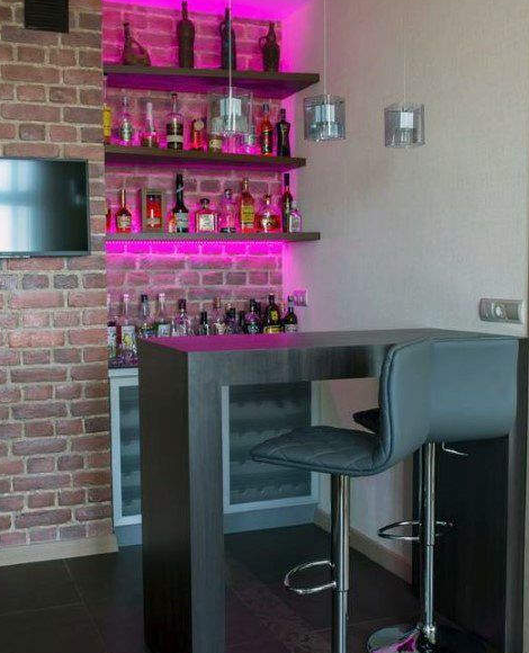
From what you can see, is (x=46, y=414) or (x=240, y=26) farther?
(x=240, y=26)

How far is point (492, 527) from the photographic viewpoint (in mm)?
2752

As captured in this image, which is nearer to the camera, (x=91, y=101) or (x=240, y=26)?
(x=91, y=101)

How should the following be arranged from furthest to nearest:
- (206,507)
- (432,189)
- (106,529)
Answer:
(106,529)
(432,189)
(206,507)

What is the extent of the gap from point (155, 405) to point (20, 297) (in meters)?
1.31

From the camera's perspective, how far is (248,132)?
281cm

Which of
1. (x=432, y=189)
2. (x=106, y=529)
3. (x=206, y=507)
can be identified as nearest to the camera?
(x=206, y=507)

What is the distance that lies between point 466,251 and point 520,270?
1.00 feet

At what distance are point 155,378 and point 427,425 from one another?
83 centimetres

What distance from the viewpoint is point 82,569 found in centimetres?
353

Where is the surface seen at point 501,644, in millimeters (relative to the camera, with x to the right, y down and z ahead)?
(790, 1060, 2705)

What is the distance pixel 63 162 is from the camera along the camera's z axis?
3558mm

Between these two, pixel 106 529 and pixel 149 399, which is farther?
pixel 106 529

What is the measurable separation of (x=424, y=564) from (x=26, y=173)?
2.28m

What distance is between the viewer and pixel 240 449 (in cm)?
398

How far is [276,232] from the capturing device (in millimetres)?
4260

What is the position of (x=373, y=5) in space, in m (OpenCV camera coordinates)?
(0.48, -1.41, 3.54)

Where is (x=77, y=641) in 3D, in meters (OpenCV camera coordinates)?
(-0.66, 1.11, 2.85)

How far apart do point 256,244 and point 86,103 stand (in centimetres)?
127

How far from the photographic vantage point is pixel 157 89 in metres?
4.17

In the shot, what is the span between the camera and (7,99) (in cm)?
347

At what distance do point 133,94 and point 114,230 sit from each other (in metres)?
0.72

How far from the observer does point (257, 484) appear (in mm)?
4003
